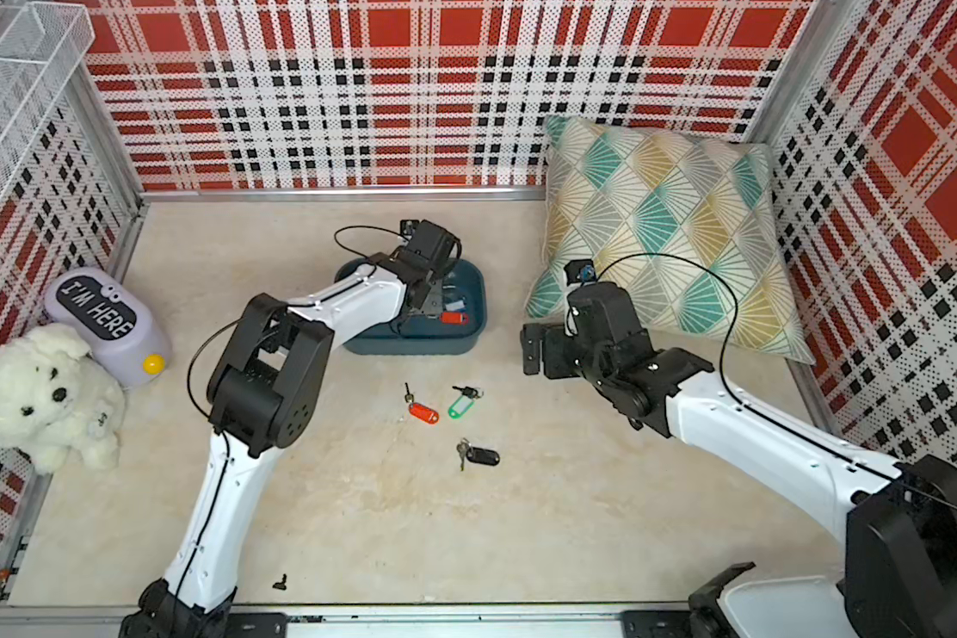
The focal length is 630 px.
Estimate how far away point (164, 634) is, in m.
0.65
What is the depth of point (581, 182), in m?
1.05
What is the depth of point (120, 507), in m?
0.86
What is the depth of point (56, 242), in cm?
103.3
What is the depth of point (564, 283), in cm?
79.2
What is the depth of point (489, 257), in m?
1.13
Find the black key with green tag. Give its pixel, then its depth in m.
(461, 405), 0.957 m
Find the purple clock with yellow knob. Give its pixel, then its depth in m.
(115, 327), 0.922 m
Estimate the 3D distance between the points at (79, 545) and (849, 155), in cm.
123.2
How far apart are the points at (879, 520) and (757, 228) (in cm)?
65.4
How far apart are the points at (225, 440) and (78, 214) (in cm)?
67.9
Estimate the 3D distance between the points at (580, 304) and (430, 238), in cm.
24.3
